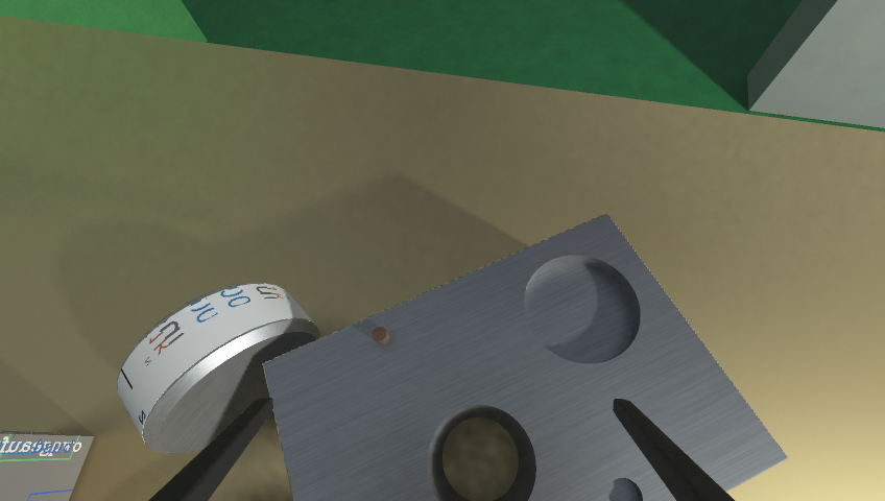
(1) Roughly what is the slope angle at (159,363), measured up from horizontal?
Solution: Around 10°
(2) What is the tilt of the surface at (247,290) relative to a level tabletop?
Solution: Around 50°
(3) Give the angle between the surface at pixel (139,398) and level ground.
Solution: Around 34°
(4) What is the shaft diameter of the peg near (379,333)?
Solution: Around 0.6 cm
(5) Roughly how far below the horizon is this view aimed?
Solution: Around 64°
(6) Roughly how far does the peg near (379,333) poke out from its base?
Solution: Around 0.6 cm
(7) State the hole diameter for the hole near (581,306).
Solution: Around 4.8 cm
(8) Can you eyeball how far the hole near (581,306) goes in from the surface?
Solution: Around 0.8 cm
